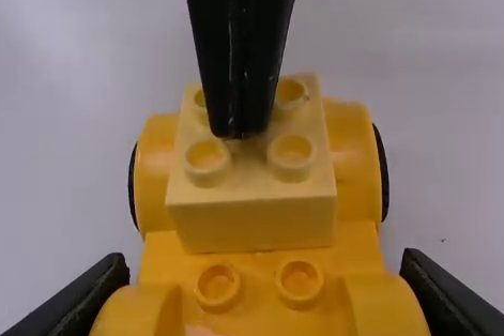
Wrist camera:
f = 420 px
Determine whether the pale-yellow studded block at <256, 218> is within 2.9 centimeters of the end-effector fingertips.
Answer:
yes
